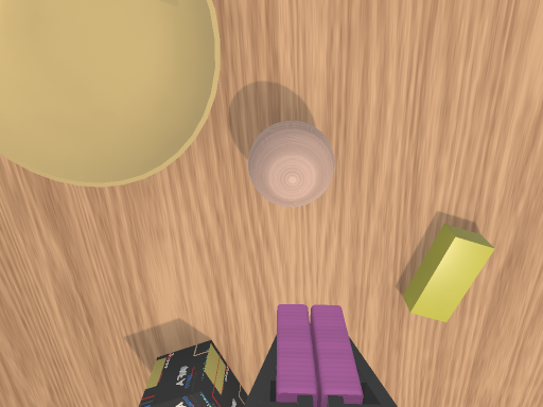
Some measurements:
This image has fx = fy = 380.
(1) What distance separates the ball at [291, 163] from the camera, in centimeters?
Solution: About 22.0 cm
(2) How much distance separates the camera from the spot at [322, 212], in centimeters?
Solution: About 29.4 cm
(3) i need the depth for the bowl at [104, 85]
Report lengths in centimeters.
Solution: About 25.4 cm
